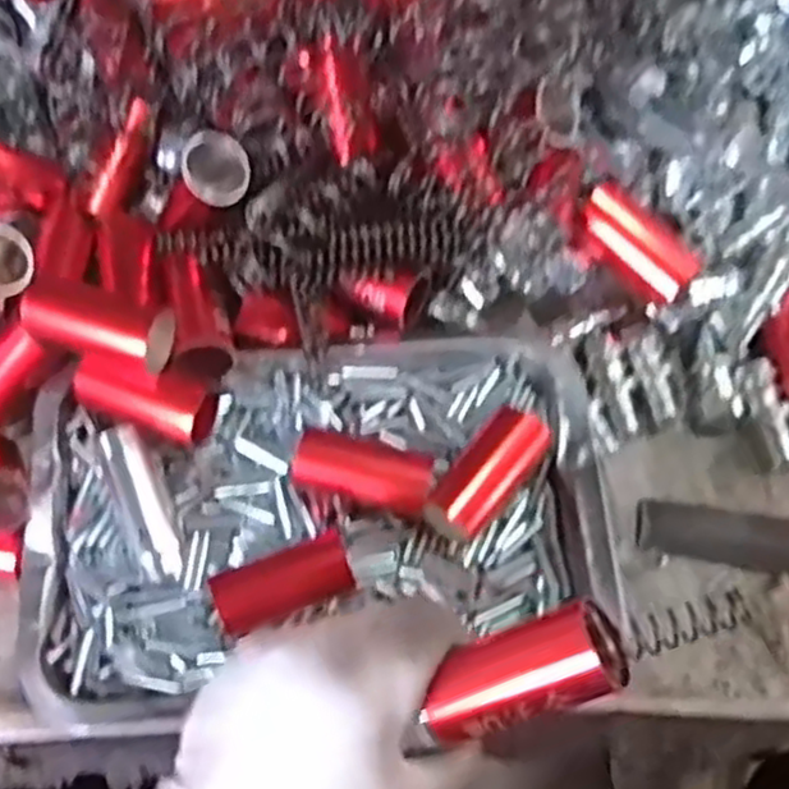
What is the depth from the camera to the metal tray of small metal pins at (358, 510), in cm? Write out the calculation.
Opposite edges: (20, 571), (602, 480)
Physical size across the line of sight ≈ 26.9 cm
Size in pixels = √((602 − 20)² + (571 − 480)²) = 589 px
Focal length ≈ 870 px
Distance = focal length × physical size / size in pixels = 870 × 26.9 / 589 = 39.7 cm
